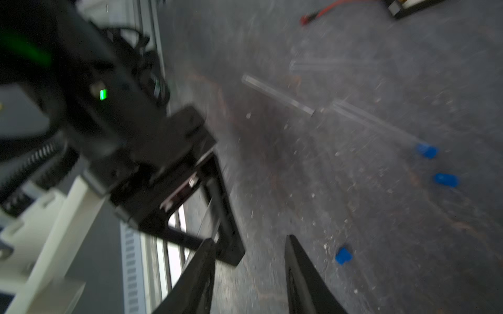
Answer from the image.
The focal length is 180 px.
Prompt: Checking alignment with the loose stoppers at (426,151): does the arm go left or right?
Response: Right.

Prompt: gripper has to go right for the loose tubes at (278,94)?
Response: Yes.

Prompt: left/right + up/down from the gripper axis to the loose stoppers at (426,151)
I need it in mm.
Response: Right: 274 mm, down: 32 mm.

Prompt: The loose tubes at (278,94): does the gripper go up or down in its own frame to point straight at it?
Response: Up.

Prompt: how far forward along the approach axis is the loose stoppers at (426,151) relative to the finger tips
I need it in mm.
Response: About 183 mm.

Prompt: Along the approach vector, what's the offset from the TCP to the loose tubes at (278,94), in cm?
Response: About 28.3 cm.

